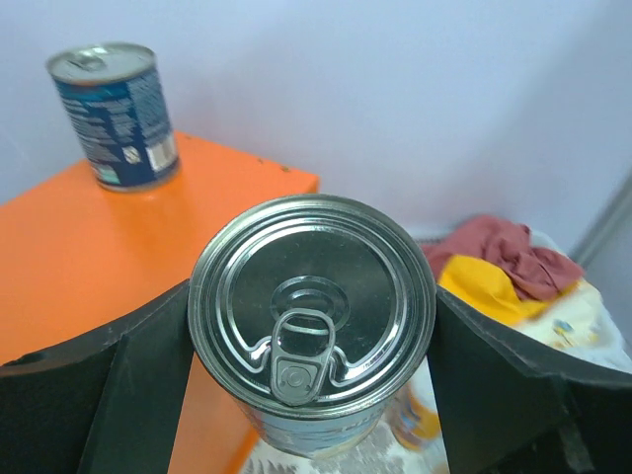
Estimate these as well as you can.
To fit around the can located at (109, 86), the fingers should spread 8 cm.
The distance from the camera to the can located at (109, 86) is 30 cm.
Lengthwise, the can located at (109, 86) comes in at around 13 cm.
